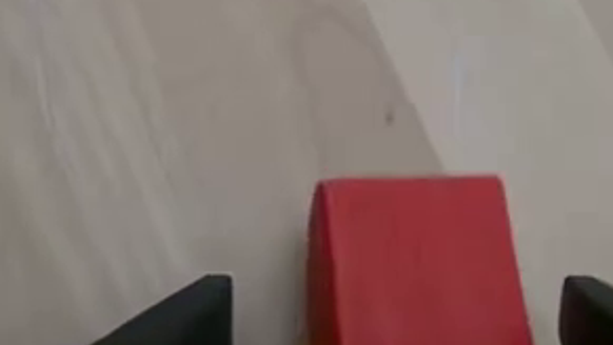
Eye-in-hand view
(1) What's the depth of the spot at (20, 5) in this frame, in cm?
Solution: About 12.4 cm.
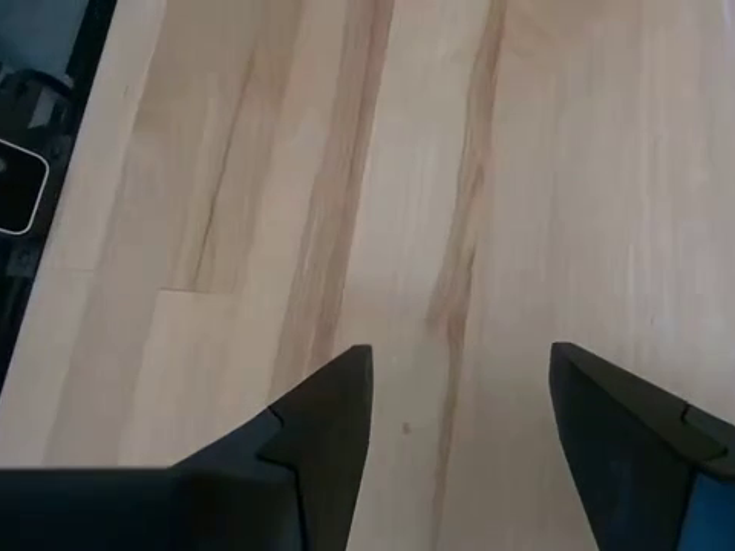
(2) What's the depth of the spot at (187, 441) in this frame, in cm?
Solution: About 19.8 cm.
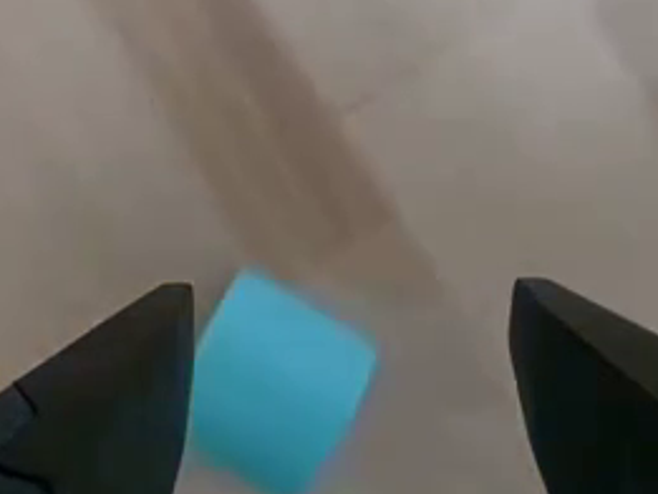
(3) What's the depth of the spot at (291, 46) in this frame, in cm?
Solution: About 14.4 cm.
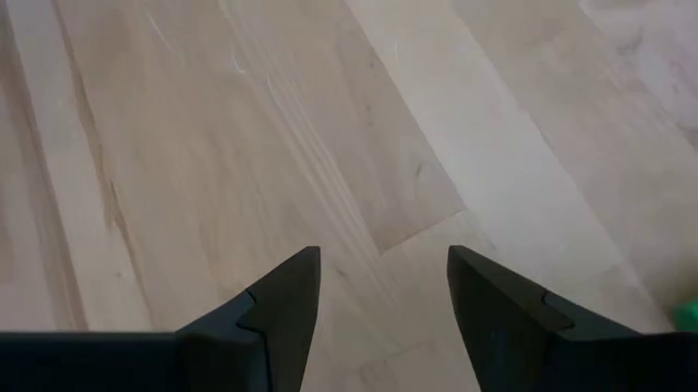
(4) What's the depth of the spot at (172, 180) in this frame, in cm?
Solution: About 22.0 cm.
